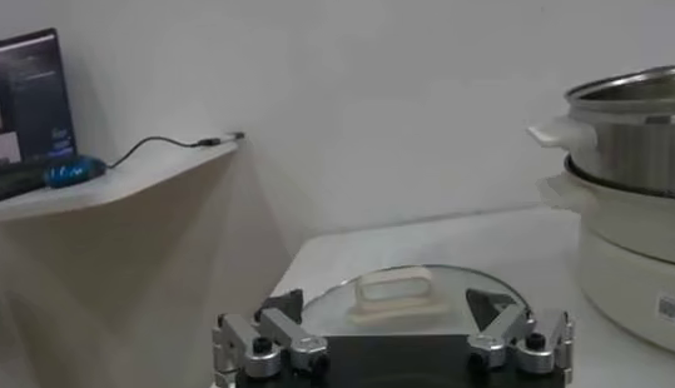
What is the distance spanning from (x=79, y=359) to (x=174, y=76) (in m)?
0.725

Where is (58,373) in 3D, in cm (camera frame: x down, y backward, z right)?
(43.9, -103.6, -68.1)

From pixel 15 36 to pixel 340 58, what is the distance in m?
0.633

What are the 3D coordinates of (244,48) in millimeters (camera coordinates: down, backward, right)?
(-257, -741, -162)

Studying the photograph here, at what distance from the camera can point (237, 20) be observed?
73.1cm

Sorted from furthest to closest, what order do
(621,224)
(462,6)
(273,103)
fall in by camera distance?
(273,103)
(462,6)
(621,224)

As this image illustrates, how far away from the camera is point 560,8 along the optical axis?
2.042 ft

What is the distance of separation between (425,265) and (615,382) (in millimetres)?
289

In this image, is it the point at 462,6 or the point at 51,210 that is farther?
the point at 462,6

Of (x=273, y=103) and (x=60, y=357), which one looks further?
(x=60, y=357)

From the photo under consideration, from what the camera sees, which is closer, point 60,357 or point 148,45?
point 148,45

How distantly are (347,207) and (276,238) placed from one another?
0.161 m

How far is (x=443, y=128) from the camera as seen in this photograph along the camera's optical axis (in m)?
0.707

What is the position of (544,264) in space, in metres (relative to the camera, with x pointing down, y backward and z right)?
(0.092, -0.517, 0.270)

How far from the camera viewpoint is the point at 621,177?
32.2cm

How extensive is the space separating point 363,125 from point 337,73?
10.1 centimetres

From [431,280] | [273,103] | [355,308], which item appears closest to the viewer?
[431,280]

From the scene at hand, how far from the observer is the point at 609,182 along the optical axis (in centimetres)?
33.7

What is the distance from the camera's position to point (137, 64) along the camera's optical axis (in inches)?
31.08

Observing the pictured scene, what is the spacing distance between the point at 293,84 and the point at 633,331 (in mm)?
609

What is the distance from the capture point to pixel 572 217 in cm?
63.1

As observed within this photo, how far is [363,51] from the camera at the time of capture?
27.60 inches

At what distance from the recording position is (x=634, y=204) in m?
0.315
